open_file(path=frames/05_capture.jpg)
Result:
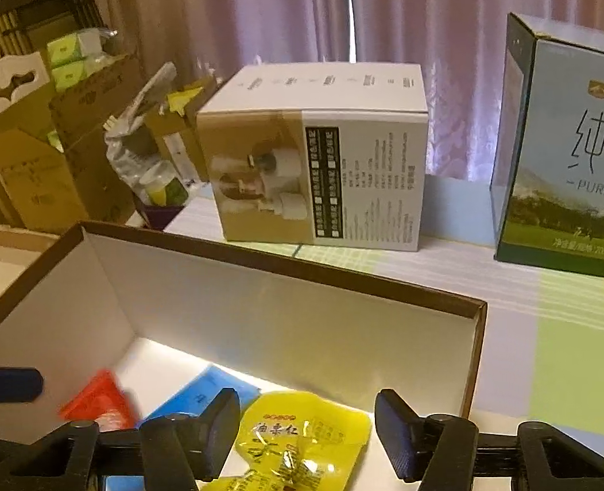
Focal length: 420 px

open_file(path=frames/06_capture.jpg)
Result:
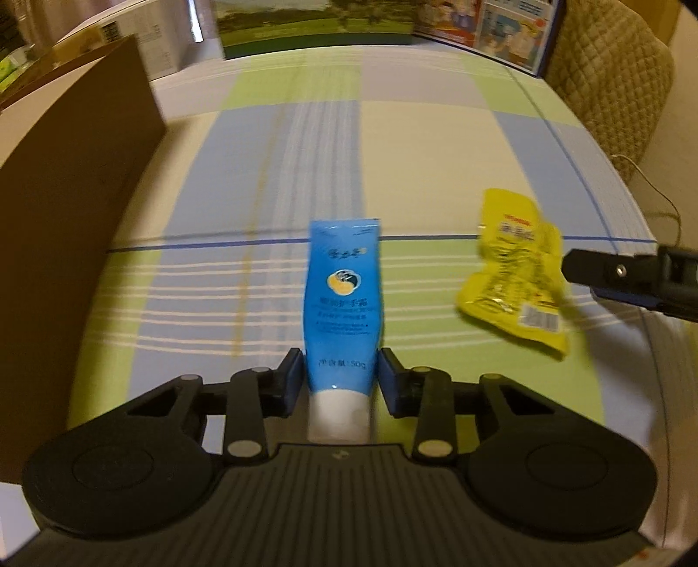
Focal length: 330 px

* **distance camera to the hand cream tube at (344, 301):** 164 mm
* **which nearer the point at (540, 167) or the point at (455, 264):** the point at (455, 264)
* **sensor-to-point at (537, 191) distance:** 234 mm
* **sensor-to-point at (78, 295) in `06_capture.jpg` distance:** 169 mm
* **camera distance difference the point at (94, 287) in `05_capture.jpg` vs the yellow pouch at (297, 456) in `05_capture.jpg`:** 52 mm
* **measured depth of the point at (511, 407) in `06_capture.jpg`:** 76 mm
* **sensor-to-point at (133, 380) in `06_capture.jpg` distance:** 159 mm
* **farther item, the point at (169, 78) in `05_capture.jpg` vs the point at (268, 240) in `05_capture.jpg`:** the point at (169, 78) in `05_capture.jpg`
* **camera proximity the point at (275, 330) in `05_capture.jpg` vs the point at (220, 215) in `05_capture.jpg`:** the point at (275, 330) in `05_capture.jpg`
